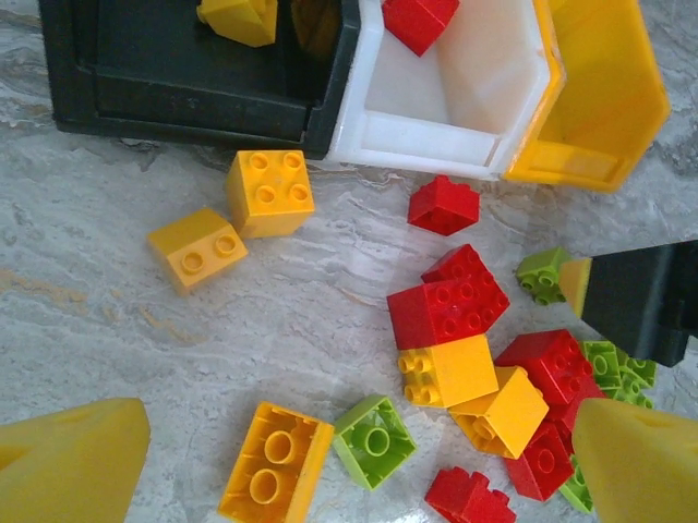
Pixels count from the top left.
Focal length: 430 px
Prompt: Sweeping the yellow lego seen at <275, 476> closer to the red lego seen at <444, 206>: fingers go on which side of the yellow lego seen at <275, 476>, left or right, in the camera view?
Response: left

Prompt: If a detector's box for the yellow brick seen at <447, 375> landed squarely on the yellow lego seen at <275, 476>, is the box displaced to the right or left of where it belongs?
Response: left

